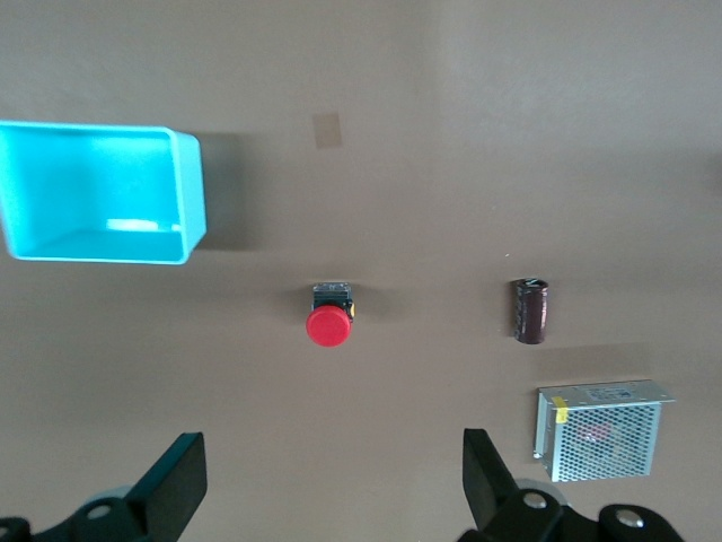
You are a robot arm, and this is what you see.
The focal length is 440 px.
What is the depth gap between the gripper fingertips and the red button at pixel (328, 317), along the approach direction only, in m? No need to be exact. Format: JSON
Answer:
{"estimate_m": 0.22}
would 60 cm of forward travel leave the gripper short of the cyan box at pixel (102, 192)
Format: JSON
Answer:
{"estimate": false}
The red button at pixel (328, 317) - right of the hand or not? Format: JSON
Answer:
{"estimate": false}
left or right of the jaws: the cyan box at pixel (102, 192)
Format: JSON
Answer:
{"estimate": "left"}
